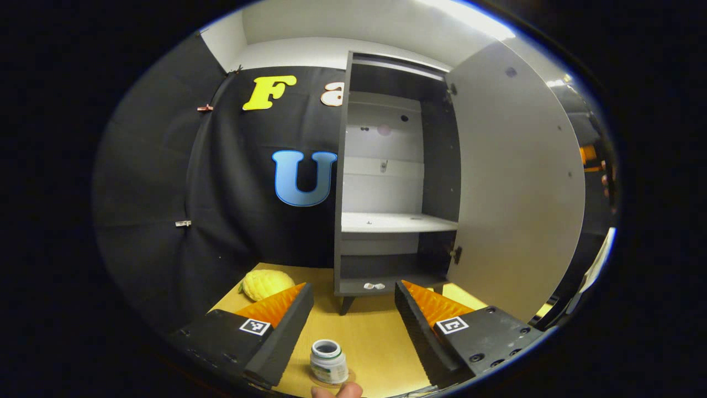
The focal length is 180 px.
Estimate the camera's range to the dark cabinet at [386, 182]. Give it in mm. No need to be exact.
It's about 711 millimeters away.
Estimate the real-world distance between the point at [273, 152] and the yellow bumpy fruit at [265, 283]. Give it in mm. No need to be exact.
About 670 millimeters.
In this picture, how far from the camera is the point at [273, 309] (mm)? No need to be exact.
The depth is 95 millimeters.
